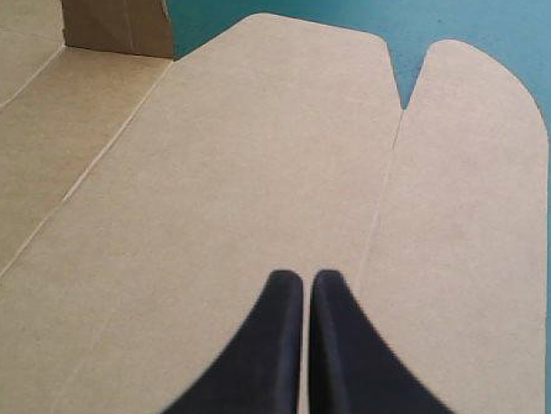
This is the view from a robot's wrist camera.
| sensor-to-lid at (215, 169) distance | 15.7 in |
| the lid at (215, 169) distance from the spot at (441, 262) | 6.0 in |
| the spot at (426, 372) depth from viewpoint | 12.1 in |
| more remote of the spot at (441, 262) and the spot at (277, 98) | the spot at (277, 98) |
| distance camera to the spot at (410, 148) | 16.3 in |
| camera depth of the spot at (169, 140) | 16.5 in |
| the spot at (500, 241) camera depth | 14.2 in |
